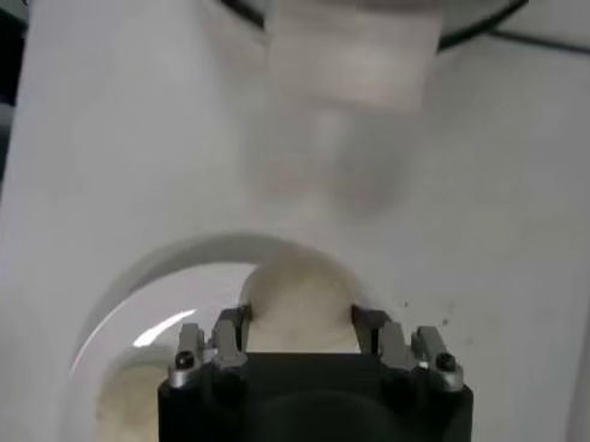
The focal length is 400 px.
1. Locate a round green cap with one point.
There isn't a round green cap in this view.
2. Point to a bun, then give the depth in millimetres.
(x=301, y=304), 235 millimeters
